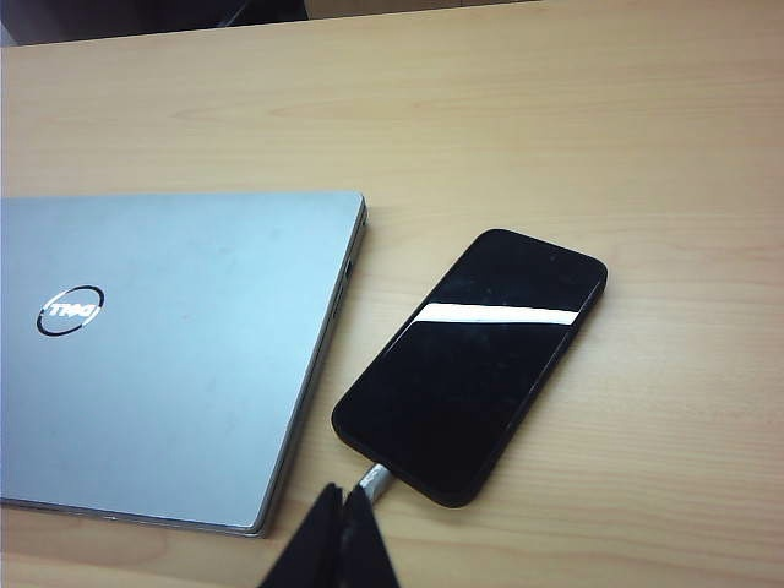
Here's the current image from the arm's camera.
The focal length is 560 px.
> Identify whichever of the silvery metal plug and the table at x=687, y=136 lies farther from the camera.
The table.
> Give me the width of the phone, please. Use millimetres.
~80 mm.
> Please tell me the depth of the phone as seen from the camera. Use millimetres.
~281 mm.
> The laptop at x=172, y=369 and the phone at x=472, y=361: distance, in millimetres?
~158 mm.
